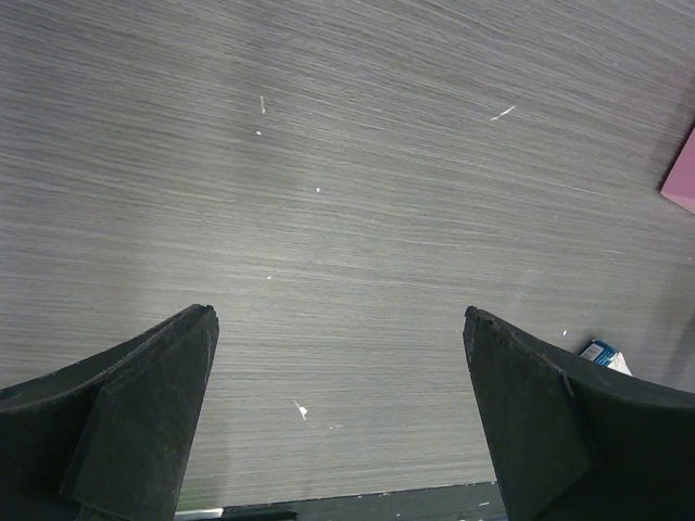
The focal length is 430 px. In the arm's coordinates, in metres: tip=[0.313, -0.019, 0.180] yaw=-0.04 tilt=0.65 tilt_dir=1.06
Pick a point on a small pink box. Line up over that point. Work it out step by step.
Small pink box: at (679, 187)
Spot straight below the gripper: (264, 221)
Gap right in the image ≈ 0.383 m
Gap up in the image ≈ 0.012 m
Image right, in the arm's axes = (cos(yaw), sin(yaw)) = (cos(-0.04), sin(-0.04)) = (0.999, -0.040)
Image up, in the arm's axes = (-sin(yaw), cos(yaw)) = (0.040, 0.999)
Move = gap right · image right + gap up · image up = 0.383 · (0.999, -0.040) + 0.012 · (0.040, 0.999) = (0.383, -0.003) m
Goal = tip + move = (0.313, -0.019) + (0.383, -0.003) = (0.696, -0.022) m
Distance to move = √(0.383² + (-0.003)²) = 0.383 m
Lined up already (within 0.02 m)? 0.383 ≥ 0.02, so no
